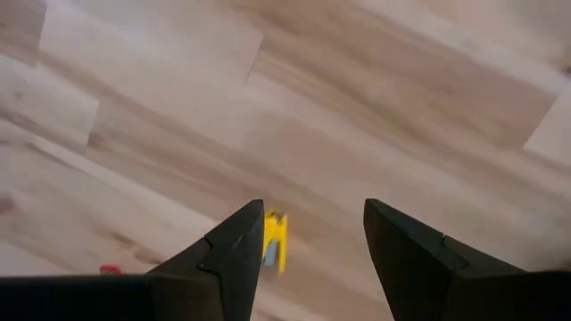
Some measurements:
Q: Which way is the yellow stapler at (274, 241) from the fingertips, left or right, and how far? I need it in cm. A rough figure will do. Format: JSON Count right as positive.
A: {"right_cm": -2}
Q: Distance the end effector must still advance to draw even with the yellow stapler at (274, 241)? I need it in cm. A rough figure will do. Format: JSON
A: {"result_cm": 6}
